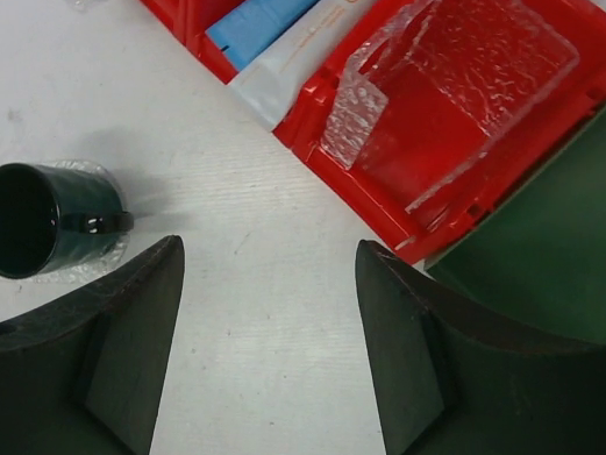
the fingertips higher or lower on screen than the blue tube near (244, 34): Lower
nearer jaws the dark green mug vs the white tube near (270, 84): The white tube
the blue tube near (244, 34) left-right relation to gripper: Left
